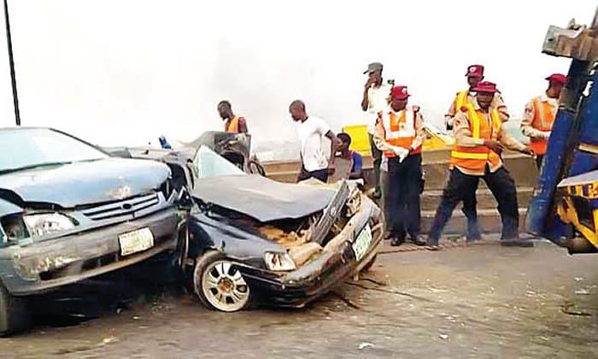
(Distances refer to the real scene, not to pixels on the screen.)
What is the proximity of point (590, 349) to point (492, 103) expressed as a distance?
4067mm

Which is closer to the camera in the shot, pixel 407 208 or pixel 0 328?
pixel 0 328

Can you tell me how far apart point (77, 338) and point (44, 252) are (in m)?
0.67

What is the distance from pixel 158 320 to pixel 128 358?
0.91m

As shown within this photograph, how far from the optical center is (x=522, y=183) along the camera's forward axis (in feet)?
31.7

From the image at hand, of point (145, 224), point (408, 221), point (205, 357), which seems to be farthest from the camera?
point (408, 221)

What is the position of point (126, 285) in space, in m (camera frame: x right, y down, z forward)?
(-1.25, 0.76, 5.68)

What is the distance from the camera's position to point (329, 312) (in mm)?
5566

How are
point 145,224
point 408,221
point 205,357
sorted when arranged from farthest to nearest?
point 408,221, point 145,224, point 205,357

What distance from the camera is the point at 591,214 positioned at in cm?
457

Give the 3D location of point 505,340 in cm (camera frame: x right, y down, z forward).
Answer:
(124, 97, 472)

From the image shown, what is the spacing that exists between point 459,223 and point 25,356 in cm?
553

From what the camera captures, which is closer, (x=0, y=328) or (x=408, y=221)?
(x=0, y=328)

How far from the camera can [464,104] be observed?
8.27m

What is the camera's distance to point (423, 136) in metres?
8.57

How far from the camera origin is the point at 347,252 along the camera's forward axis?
5.61m

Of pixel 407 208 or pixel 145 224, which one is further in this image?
pixel 407 208

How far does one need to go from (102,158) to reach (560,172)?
11.6 ft

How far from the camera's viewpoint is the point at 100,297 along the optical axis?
5.70m

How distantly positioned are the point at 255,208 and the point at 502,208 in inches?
142

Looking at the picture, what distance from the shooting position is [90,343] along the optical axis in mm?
5039

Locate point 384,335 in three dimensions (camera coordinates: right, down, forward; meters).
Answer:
(0.53, 0.98, 4.92)

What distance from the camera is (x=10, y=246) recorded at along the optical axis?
193 inches
